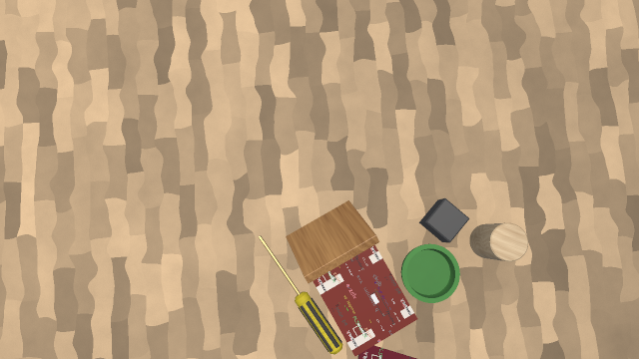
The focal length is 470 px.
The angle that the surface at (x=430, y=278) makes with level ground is 0 deg.
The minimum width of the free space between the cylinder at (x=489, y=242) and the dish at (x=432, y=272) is 2.4 cm.
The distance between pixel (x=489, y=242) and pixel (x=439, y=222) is 5.1 cm.
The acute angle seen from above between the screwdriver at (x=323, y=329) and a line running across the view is 55 deg.
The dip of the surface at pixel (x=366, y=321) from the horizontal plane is 0 deg.
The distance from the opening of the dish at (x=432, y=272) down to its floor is 1.3 cm.
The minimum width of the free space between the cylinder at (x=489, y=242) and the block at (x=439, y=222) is 1.7 cm.
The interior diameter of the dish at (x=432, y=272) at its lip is 4.9 cm.
